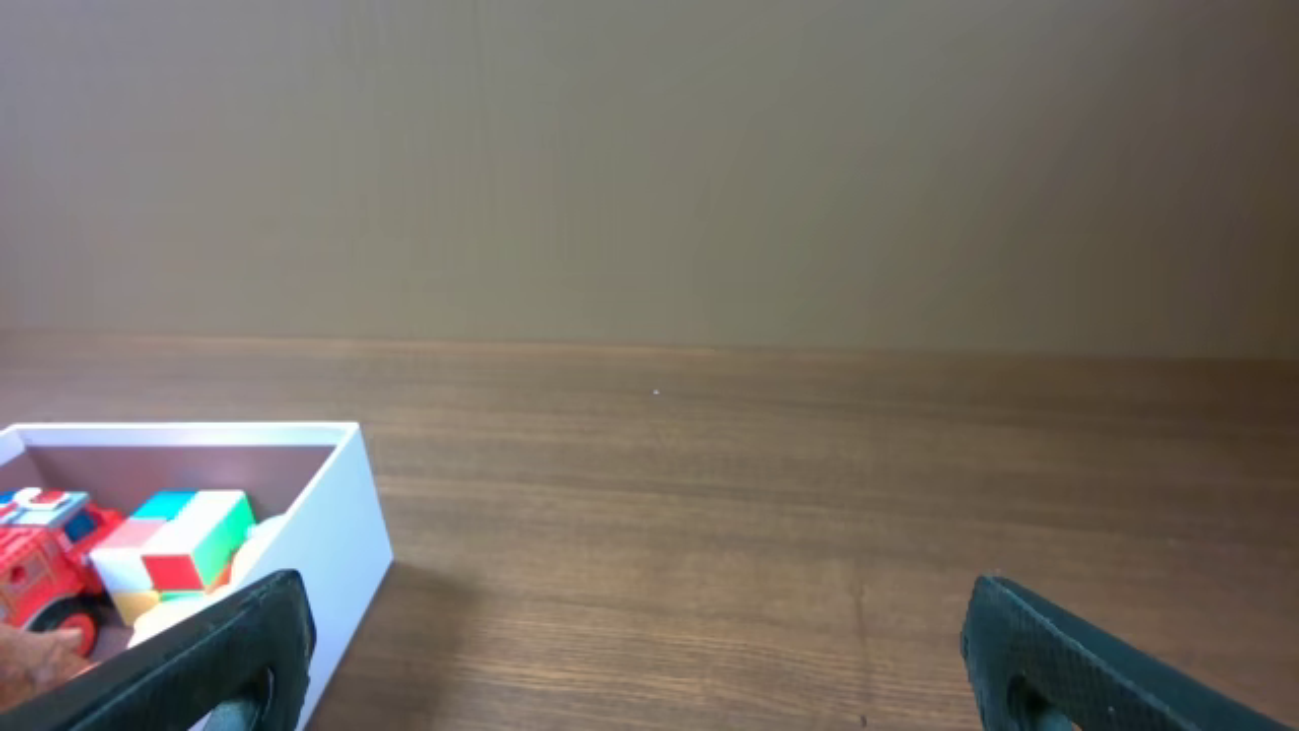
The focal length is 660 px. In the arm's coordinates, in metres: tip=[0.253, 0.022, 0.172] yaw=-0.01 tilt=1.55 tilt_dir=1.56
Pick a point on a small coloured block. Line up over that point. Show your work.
Small coloured block: pixel (118, 551)
Where the gripper would land: below the picture
Gap right in the picture ≈ -0.255 m
Gap up in the picture ≈ 0.170 m
Picture right, in the arm's axes = (cos(yaw), sin(yaw)) = (cos(-0.01), sin(-0.01)) = (1.000, -0.010)
Picture up, in the arm's axes = (-sin(yaw), cos(yaw)) = (0.010, 1.000)
Move = gap right × picture right + gap up × picture up = -0.255 × (1.000, -0.010) + 0.170 × (0.010, 1.000) = (-0.253, 0.173) m
New position = tip + move = (0.253, 0.022) + (-0.253, 0.173) = (0.000, 0.195) m
Distance to move = √((-0.253)² + 0.173²) = 0.306 m
Lined up before moving (within 0.02 m)? 0.306 ≥ 0.02, so no
